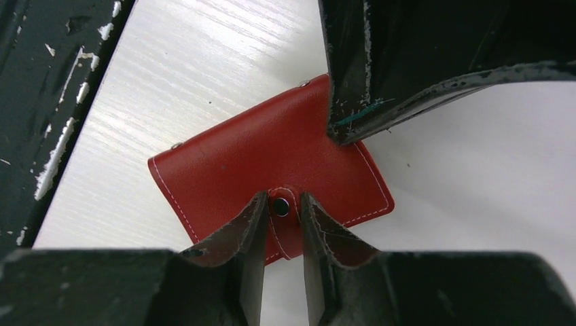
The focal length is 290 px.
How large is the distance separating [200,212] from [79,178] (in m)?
0.071

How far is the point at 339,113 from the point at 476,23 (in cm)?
6.7

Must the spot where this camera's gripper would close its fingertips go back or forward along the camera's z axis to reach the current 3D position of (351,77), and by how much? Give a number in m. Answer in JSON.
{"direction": "back", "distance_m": 0.032}

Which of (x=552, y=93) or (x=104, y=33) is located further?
(x=552, y=93)

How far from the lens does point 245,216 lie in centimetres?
10.6

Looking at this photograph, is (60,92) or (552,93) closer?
(60,92)

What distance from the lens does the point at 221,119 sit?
15.9cm

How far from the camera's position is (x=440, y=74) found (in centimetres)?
8.1

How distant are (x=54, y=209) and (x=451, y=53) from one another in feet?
0.634

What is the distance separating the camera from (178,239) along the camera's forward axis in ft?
0.536

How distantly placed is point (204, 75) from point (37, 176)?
0.102 m

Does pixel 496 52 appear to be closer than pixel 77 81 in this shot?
Yes

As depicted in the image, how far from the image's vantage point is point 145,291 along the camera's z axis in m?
0.031

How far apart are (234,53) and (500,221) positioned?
7.35 inches

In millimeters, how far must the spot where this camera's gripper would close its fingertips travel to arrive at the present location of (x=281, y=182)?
8

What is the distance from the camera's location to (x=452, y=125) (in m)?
0.170

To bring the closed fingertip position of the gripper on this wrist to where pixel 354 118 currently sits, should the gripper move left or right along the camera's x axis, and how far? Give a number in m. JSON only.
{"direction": "right", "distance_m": 0.030}

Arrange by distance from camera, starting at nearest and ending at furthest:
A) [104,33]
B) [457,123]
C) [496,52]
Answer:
[496,52], [104,33], [457,123]

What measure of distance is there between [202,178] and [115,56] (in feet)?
0.259

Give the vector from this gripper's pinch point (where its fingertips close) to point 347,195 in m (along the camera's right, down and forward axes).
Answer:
(0.032, -0.001, -0.002)

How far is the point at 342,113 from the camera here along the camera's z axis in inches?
5.14

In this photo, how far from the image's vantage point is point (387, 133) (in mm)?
168

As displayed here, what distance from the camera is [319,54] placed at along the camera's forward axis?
0.524 feet

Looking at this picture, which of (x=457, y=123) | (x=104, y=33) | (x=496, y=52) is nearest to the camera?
(x=496, y=52)

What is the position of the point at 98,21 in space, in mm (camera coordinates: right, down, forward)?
(-96, -73, 148)

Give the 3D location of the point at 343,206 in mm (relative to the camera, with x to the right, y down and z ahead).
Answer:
(29, 21, 148)

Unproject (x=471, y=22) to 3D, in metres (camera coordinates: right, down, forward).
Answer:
(0.044, -0.034, 0.070)
